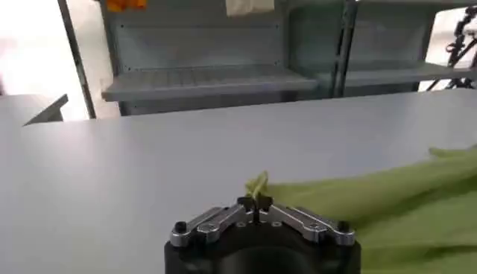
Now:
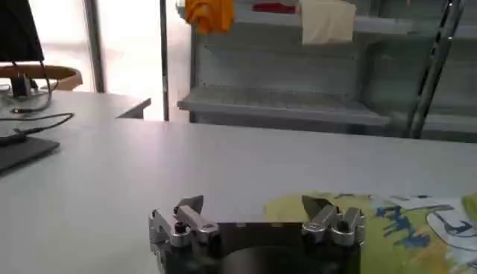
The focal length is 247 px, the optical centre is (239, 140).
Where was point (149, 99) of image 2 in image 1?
[65, 95]
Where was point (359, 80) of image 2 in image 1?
[286, 46]
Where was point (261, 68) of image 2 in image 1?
[188, 45]
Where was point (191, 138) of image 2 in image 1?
[123, 134]
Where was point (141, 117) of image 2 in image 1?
[59, 118]
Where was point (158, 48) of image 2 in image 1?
[63, 32]
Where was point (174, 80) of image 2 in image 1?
[91, 69]
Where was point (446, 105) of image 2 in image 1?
[360, 62]
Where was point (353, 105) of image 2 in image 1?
[284, 72]
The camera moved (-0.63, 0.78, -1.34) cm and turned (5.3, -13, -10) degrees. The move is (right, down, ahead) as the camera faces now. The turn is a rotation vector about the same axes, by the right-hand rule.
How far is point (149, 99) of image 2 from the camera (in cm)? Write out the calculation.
Match in image 1: (65, 95)
Lens distortion: small
Corrected for the turn = (65, 95) rotated by (-5.3, 13, 10) degrees = (147, 101)
Disparity in x = 147 - 149 = -2 px, too small to triangulate
Depth by eye ~ 78.4 cm
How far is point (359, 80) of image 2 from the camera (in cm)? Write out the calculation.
Match in image 1: (286, 46)
Lens distortion: small
Corrected for the turn = (286, 46) rotated by (-5.3, 13, 10) degrees = (360, 80)
Disparity in x = 360 - 359 = 1 px, too small to triangulate
Depth by eye ~ 132.4 cm
